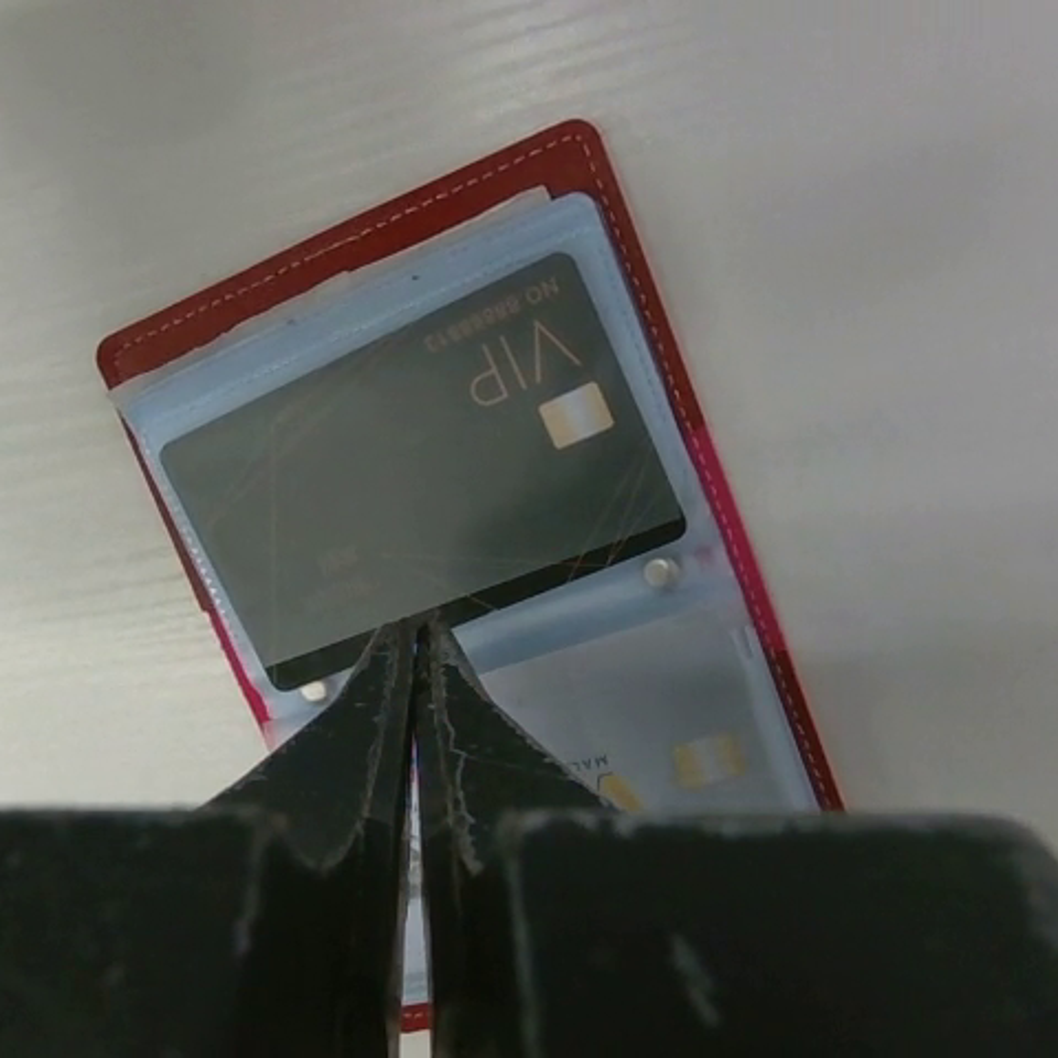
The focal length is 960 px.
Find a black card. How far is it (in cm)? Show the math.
Position in the image: (437, 474)
Opposite edges: (222, 579), (627, 390)
Size in pixels = sqrt((627 - 222)^2 + (579 - 390)^2) = 447 px
Actual size: about 8.5 cm
Depth = focal length * actual size / size in pixels = 960 * 8.5 / 447 = 18.3 cm
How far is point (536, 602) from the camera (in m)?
0.18
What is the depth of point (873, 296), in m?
0.16
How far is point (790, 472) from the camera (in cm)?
17.1
